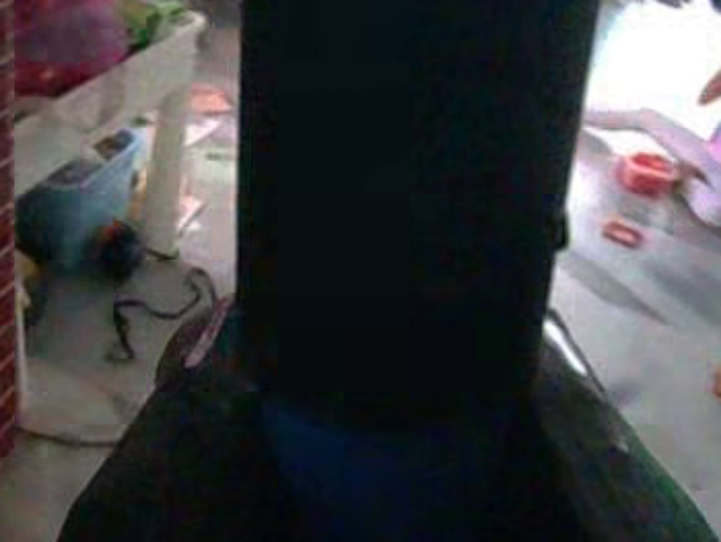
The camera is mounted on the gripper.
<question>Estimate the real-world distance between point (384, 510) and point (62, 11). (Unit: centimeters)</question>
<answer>Close to 93.3 cm.</answer>
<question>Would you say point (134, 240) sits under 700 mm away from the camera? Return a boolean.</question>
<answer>false</answer>
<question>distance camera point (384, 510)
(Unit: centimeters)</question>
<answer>That's 6.8 cm.</answer>
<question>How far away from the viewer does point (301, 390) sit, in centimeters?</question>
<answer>I'd estimate 6.5 cm.</answer>
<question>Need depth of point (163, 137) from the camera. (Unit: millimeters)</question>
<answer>About 1247 mm.</answer>
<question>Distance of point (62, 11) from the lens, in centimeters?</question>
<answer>Point (62, 11) sits about 88.8 cm away.</answer>
